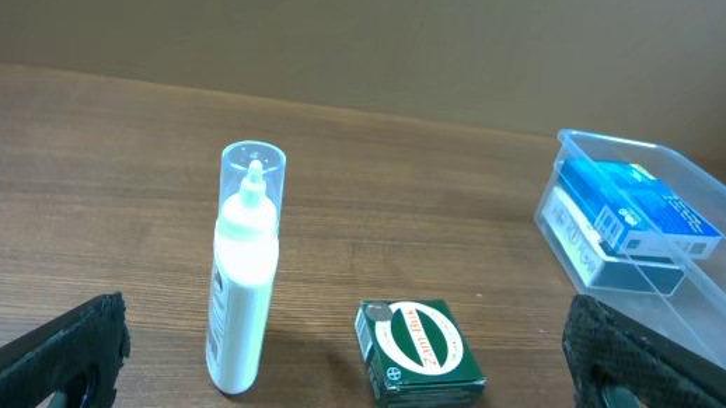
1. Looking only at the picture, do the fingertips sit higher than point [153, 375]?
yes
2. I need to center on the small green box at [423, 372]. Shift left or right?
right
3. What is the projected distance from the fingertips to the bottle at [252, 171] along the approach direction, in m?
0.100 m
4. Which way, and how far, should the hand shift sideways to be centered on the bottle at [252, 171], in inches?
left by 1.6 in
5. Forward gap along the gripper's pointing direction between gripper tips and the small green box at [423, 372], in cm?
10.9 cm
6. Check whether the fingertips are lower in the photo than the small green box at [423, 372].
no
